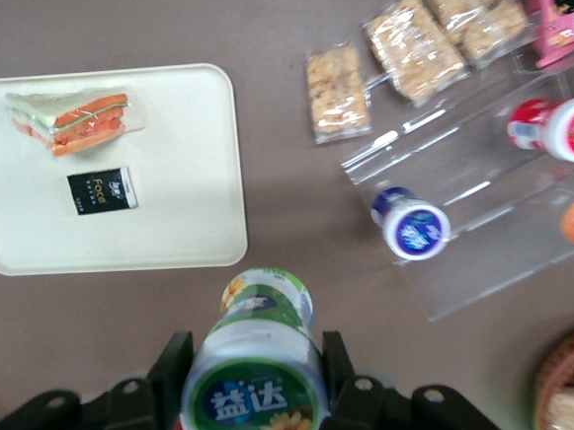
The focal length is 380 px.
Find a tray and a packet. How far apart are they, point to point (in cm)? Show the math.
Tray: pixel (182, 160), depth: about 50.4 cm
Packet: pixel (412, 49), depth: about 42.7 cm
Offset across the image: about 30.2 cm
Depth offset = 50.4 - 42.7 = 7.7 cm
Straight-line distance = sqrt(offset across the image^2 + depth offset^2) = sqrt(30.2^2 + 7.7^2) = 31.2 cm
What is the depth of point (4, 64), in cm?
47.9
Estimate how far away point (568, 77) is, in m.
0.460
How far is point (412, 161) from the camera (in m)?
0.497
